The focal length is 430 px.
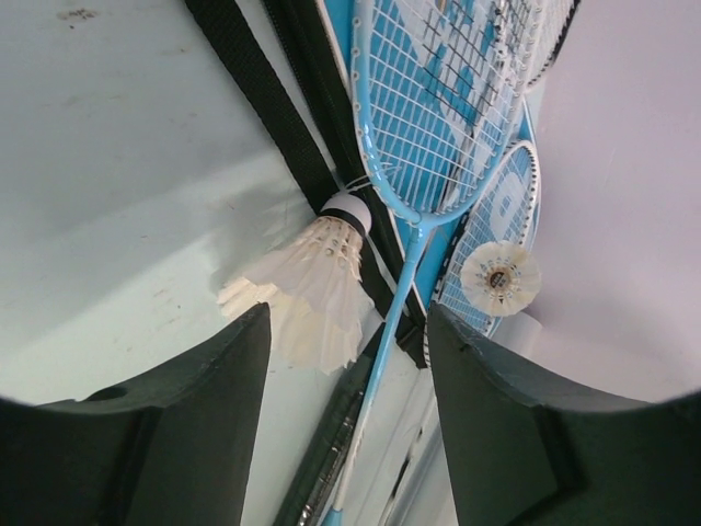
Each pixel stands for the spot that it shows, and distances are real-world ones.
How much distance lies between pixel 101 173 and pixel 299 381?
17.0cm

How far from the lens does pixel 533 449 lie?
0.065 m

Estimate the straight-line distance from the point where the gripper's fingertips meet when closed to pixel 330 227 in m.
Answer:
0.062

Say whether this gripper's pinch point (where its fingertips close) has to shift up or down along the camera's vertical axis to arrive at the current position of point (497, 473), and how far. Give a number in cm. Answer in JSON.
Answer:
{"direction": "down", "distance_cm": 2.2}

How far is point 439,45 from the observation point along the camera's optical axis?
24.0cm

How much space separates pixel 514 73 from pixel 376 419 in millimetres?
309

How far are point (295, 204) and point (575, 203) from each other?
432 mm

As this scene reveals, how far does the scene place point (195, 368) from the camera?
0.302 ft

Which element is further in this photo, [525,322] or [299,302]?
[525,322]

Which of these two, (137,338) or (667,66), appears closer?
(137,338)

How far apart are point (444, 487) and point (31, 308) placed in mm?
536

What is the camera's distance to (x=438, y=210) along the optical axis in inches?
10.83

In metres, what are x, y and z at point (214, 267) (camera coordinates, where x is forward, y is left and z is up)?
(0.178, 0.058, -0.001)

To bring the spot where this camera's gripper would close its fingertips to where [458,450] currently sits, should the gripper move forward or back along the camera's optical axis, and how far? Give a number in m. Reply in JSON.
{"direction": "back", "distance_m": 0.038}

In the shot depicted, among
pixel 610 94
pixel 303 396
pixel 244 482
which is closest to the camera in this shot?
pixel 244 482

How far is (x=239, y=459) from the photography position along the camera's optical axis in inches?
4.39

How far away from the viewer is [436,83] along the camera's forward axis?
24.7 centimetres

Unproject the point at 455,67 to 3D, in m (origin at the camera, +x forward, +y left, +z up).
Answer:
(0.262, -0.062, 0.123)

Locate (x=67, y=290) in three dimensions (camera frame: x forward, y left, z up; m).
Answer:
(0.135, 0.091, -0.008)

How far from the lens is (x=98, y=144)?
0.128 metres

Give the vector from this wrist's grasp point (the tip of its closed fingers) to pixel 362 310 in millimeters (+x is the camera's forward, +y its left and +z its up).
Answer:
(143, -7, -13)

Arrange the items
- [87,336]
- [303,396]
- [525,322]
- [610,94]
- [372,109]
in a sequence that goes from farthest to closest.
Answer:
[525,322] > [610,94] > [303,396] > [372,109] > [87,336]

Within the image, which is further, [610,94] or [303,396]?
[610,94]

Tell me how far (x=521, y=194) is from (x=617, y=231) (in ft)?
0.445

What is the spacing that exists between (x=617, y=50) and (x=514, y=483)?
491 mm

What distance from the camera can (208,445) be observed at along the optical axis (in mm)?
88

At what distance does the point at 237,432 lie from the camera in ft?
0.356
